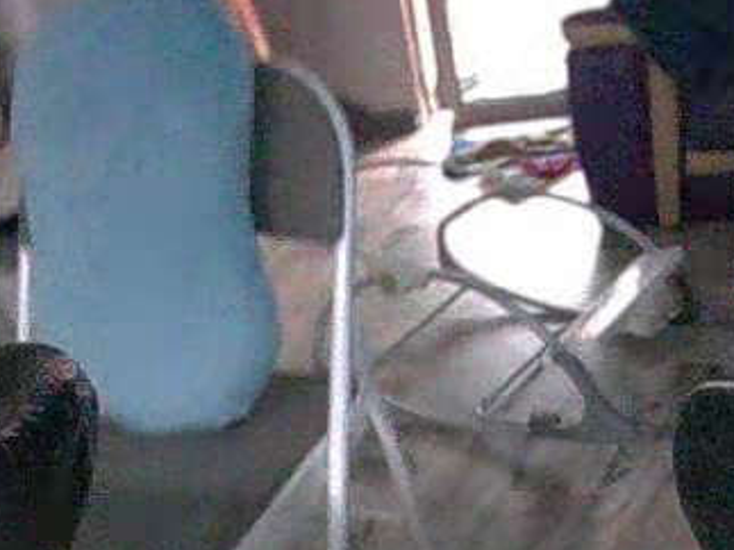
the spot at x=210, y=532 range from camera = 0.767 metres
dist the spot at x=271, y=428 to the spot at x=14, y=428 = 0.833 metres
measured depth of the spot at x=237, y=273 = 0.871 metres
distance camera to the spot at x=257, y=473 = 0.833 metres
larger camera distance the spot at x=28, y=176 or the spot at x=473, y=546 = the spot at x=473, y=546
point-to-point distance the spot at x=473, y=546–the spot at x=237, y=273 = 0.572 metres
the spot at x=14, y=428 camera distance = 0.081 metres
